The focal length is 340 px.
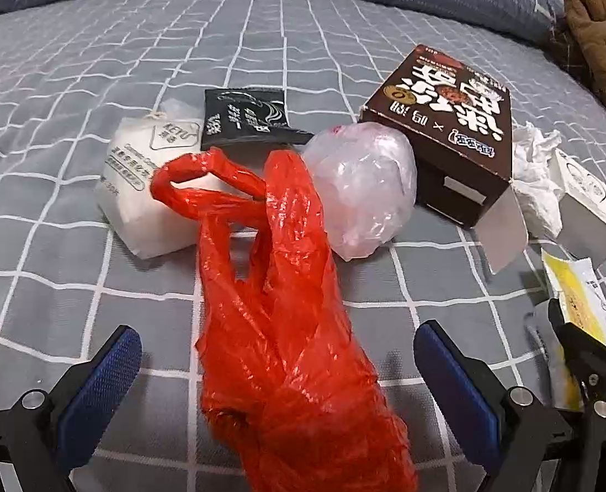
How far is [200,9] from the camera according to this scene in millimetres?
409

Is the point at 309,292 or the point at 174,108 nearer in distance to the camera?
the point at 309,292

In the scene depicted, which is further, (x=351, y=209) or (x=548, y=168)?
(x=548, y=168)

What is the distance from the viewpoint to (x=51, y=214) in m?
0.150

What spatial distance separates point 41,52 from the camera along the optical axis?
29.8cm

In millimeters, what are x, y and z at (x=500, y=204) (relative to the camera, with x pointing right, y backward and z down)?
(108, -161, -21)

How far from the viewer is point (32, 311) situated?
11.7 centimetres

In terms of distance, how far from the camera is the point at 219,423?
0.275 ft

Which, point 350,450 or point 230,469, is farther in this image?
point 230,469

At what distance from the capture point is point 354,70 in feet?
0.972

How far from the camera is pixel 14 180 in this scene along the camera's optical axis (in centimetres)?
15.7

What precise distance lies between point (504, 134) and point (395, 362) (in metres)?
0.154

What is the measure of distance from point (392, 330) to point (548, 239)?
0.513 feet

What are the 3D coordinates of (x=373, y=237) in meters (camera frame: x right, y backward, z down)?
(0.029, -0.135, -0.003)

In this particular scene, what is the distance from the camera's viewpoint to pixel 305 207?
107mm

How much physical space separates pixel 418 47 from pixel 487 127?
113mm

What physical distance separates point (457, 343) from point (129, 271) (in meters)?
0.157
